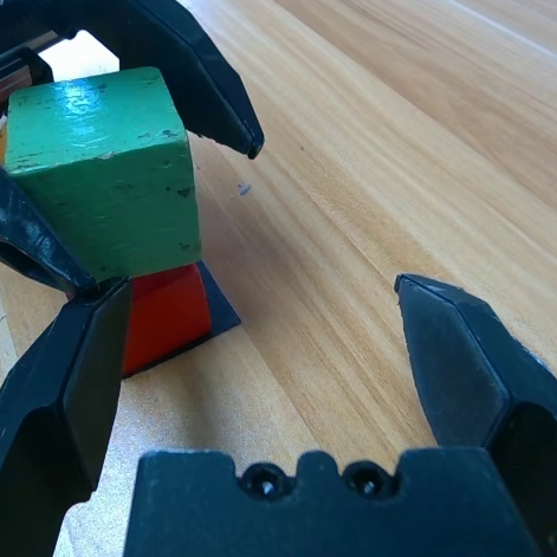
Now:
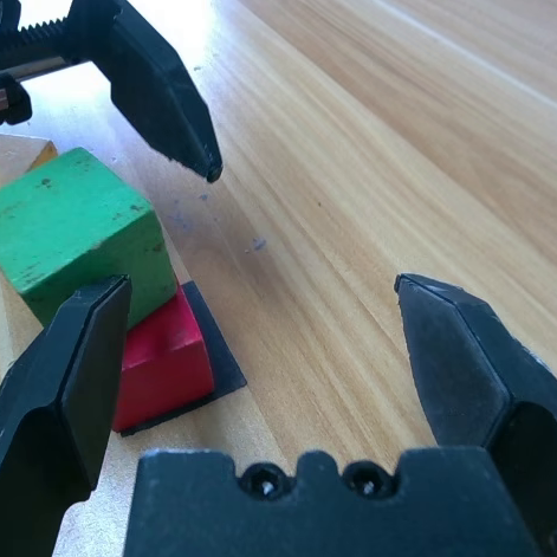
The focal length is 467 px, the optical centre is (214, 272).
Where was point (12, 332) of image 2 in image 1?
[0, 289]
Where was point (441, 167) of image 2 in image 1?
[420, 107]
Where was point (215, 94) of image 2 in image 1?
hidden
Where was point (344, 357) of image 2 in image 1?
[334, 291]
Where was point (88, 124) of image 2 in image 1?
hidden
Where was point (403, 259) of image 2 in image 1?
[387, 195]
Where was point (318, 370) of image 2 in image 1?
[310, 304]
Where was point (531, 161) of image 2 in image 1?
[507, 97]
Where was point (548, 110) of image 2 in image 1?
[522, 47]
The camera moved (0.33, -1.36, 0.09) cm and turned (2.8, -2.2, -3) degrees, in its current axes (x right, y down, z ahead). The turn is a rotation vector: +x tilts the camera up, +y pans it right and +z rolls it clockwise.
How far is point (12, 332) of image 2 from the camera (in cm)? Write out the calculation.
In image 1: (0, 289)
Lens distortion: small
Corrected for the turn = (0, 289) rotated by (-2.8, 2.2, 3) degrees = (20, 301)
Parallax in y = 301 - 332 = -31 px
Pixels from centre = 301 - 272 = 29 px
Depth = (focal length · move down - pixels from centre · move ahead) / parallax = (467 · (-1.36) - 29 · 0.09) / (-31) = (-635.12 - 2.61) / (-31) = -637.73 / (-31) = 20.6 cm
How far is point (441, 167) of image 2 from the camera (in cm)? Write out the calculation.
In image 1: (420, 107)
Lens distortion: small
Corrected for the turn = (420, 107) rotated by (-2.8, 2.2, 3) degrees = (446, 141)
Parallax in y = 141 - 167 = -26 px
Pixels from centre = 141 - 272 = -131 px
Depth = (focal length · move down - pixels from centre · move ahead) / parallax = (467 · (-1.36) - (-131) · 0.09) / (-26) = (-635.12 - (-11.79)) / (-26) = -623.33 / (-26) = 24.0 cm
